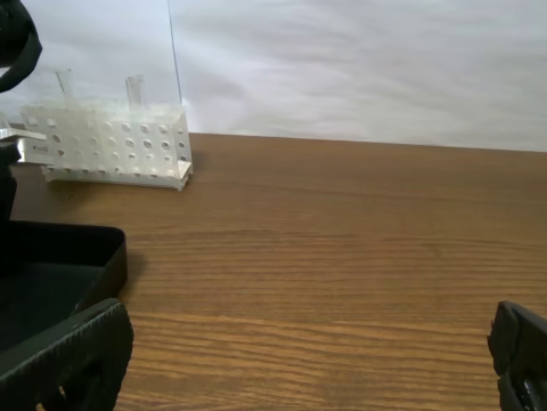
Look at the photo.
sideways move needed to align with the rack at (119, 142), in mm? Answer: left: 235
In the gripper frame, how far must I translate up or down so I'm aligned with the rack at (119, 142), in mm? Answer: down: 67
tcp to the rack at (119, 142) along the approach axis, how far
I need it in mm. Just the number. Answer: 352
